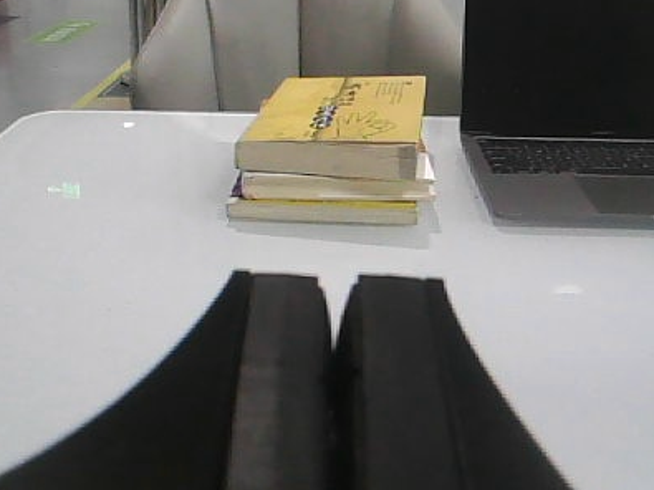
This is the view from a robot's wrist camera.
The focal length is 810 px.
quick check: the spot at <472, 277> or the spot at <257, 365> closer to cam?
the spot at <257, 365>
Could you estimate how far the spot at <186, 278> is from the camera? I need it in cm.
56.3 cm
Which sits in front relative to the camera, the spot at <572, 110> or the spot at <419, 254>?
the spot at <419, 254>
What's the 3D distance the spot at <572, 110> to the spot at <472, 277>? I need it in cm.
33.1 cm
So is the spot at <605, 101> further from the camera than 40 cm, would you say?
yes
Say the depth of the spot at <247, 209>. I need it in cm.
64.6 cm
Distance from the spot at <419, 254> to the spot at <605, 101>? I need it in cm.
34.1 cm
The spot at <186, 278> and the spot at <257, 365>: distance? I need it in cm.
47.7 cm
